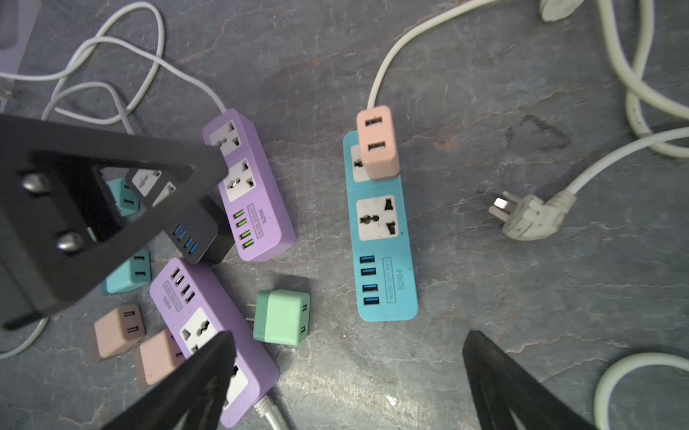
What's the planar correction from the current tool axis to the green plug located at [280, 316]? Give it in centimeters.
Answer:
You'd move 6cm left and 9cm down.
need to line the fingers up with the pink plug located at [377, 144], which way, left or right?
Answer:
Easy: right.
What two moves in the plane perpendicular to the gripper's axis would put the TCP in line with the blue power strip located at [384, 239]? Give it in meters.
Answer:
It's 0.03m right and 0.03m down.
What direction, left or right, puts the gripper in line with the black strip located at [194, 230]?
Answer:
That's left.
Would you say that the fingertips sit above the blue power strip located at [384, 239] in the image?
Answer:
No.
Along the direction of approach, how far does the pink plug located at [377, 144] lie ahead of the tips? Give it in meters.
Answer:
Approximately 0.11m.
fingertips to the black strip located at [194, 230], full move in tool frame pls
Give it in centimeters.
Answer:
You'd move 16cm left, 5cm down and 16cm forward.
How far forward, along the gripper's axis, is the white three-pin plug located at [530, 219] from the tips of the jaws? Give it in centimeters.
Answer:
About 9cm.
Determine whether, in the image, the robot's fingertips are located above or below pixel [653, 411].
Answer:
The robot's fingertips appear above pixel [653, 411] in the image.
